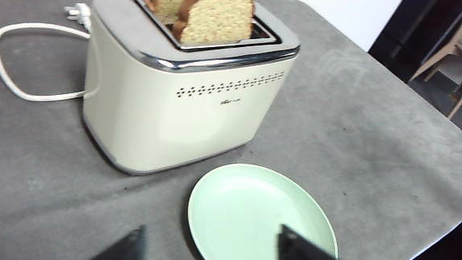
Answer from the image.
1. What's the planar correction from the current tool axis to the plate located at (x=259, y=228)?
6.2 cm right / 17.3 cm down
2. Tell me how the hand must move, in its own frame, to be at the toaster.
3.2 cm left / 1.0 cm up / 26.8 cm forward
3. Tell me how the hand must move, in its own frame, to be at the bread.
0.7 cm right / 8.4 cm up / 31.8 cm forward
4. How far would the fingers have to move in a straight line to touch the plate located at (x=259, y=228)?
approximately 35.0 cm
